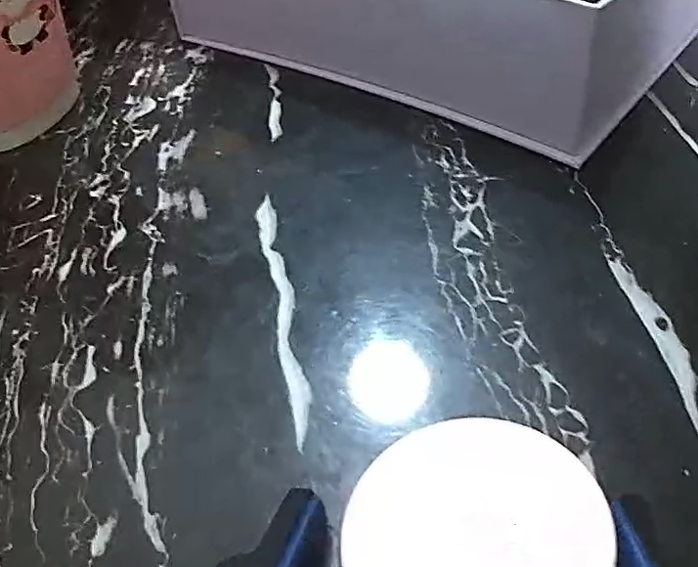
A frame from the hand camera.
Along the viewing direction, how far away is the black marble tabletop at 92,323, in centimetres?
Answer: 17.4 cm or so.
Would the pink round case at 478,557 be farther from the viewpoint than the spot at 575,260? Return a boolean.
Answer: False
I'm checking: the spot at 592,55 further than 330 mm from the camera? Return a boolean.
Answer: False
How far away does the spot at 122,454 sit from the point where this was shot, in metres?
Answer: I'd say 0.143 m.
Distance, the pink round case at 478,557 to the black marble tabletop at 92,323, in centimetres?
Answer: Around 13.4 cm.
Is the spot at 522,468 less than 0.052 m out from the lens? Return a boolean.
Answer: False
